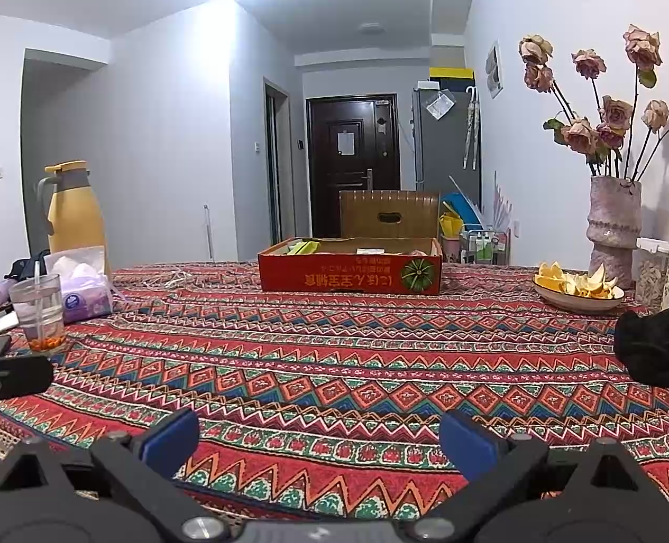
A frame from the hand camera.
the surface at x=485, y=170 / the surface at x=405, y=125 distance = 2.14 meters
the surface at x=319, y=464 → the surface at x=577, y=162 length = 1.33 meters
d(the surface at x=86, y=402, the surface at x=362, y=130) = 4.99 meters
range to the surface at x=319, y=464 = 0.26 meters
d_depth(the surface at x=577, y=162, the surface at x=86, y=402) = 0.80 meters
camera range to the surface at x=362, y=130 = 4.88 meters
